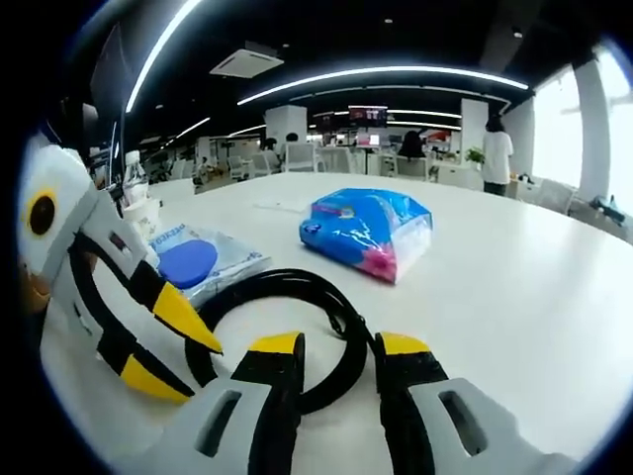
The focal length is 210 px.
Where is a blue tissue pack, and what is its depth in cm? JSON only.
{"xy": [377, 232], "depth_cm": 20.4}
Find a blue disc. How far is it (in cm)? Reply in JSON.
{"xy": [188, 262], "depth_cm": 19.7}
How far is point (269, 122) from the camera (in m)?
4.228
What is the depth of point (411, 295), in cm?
17.9
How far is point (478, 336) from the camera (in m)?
0.124
